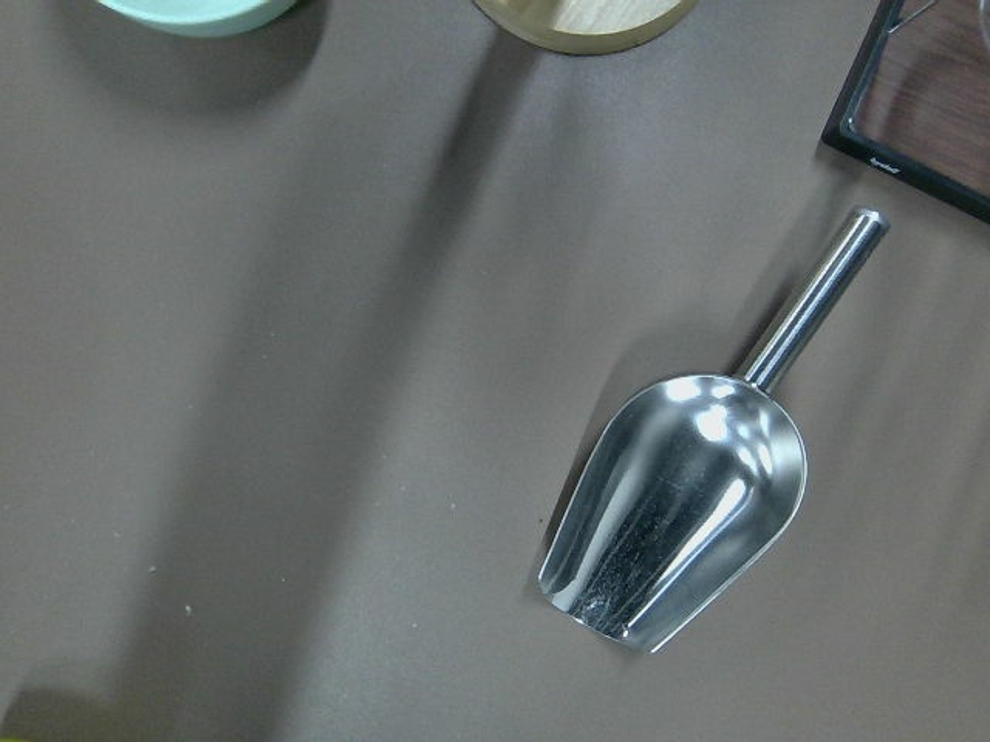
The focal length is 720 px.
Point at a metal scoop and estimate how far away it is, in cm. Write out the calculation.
Location: (692, 478)
Endpoints: (686, 376), (801, 498)
Apparent size = sqrt((801 - 686)^2 + (498 - 376)^2) = 168 px
Physical size: about 7.9 cm
Depth = focal length * physical size / apparent size = 720 * 7.9 / 168 = 33.9 cm
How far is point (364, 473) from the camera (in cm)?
36.2
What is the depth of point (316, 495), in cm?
36.1
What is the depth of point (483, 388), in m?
0.365
